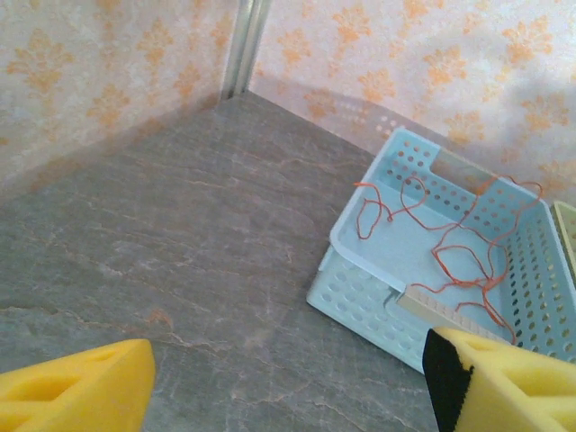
Which is the more faraway one, the surface at (313, 76) or the surface at (413, 268)? the surface at (313, 76)
Which is the more faraway one, the surface at (194, 250) or the surface at (340, 51)? the surface at (340, 51)
Which is the more faraway one, the surface at (297, 243) or the surface at (498, 237)? the surface at (498, 237)
Judging from the image, how far is the surface at (194, 250) from the surface at (498, 237)? I need it in millimeters. 403 mm
What's the camera's distance to the surface at (133, 73)? I need it in millimeters. 403 mm
The surface at (413, 268) is how far from the surface at (297, 243)? I need it in millimeters. 135 mm
